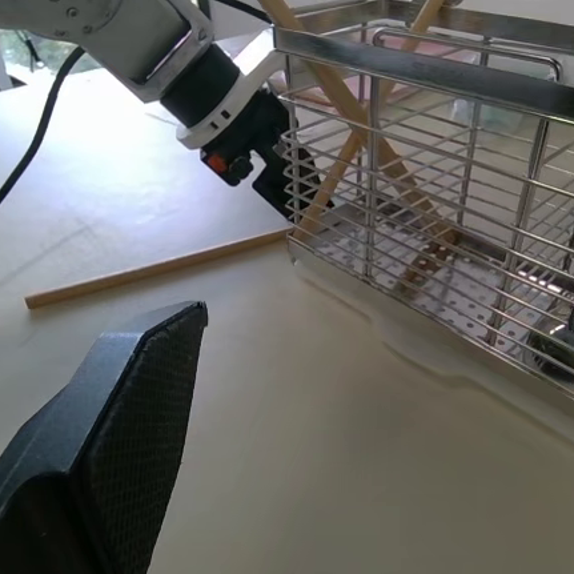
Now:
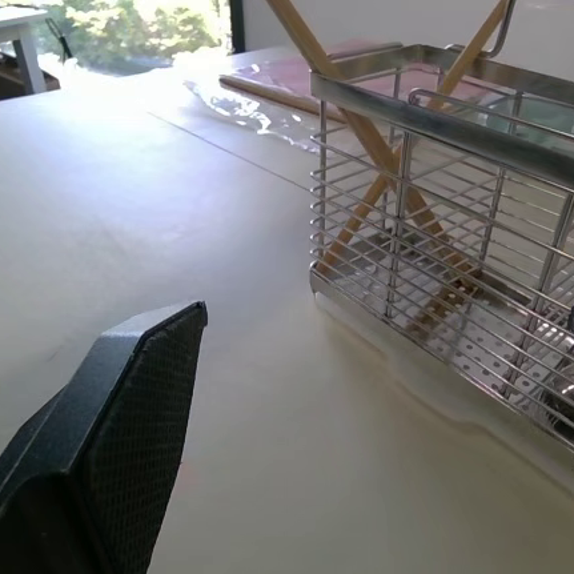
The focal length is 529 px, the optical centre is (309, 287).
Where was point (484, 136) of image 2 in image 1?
[451, 69]
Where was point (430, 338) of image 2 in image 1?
[416, 296]
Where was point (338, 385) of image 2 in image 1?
[323, 349]
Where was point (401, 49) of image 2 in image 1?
[366, 4]
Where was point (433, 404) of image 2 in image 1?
[420, 360]
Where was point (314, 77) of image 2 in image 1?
[278, 32]
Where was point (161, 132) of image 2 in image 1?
[131, 120]
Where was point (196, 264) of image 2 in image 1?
[172, 243]
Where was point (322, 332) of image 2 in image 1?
[305, 299]
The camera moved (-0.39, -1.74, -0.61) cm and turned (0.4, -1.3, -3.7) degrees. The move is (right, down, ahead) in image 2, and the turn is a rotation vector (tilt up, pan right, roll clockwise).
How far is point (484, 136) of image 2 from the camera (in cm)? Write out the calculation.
Match in image 1: (451, 69)
Lens distortion: small
Without the rotation = (451, 69) rotated by (-0.4, 1.3, 3.7) degrees = (477, 82)
Parallax in y = 82 - 136 = -54 px
Pixels from centre = 82 - 287 = -205 px
Depth = (focal length * move down - pixels from centre * move ahead) / parallax = (529 * (-1.74) - (-205) * (-0.61)) / (-54) = (-920.46 - 125.05) / (-54) = -1045.51 / (-54) = 19.4 cm
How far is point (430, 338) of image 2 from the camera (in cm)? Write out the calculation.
Match in image 1: (416, 296)
Lens distortion: small
Without the rotation = (416, 296) rotated by (-0.4, 1.3, 3.7) degrees = (428, 307)
Parallax in y = 307 - 338 = -31 px
Pixels from centre = 307 - 287 = 20 px
Depth = (focal length * move down - pixels from centre * move ahead) / parallax = (529 * (-1.74) - 20 * (-0.61)) / (-31) = (-920.46 - (-12.2)) / (-31) = -908.26 / (-31) = 29.3 cm
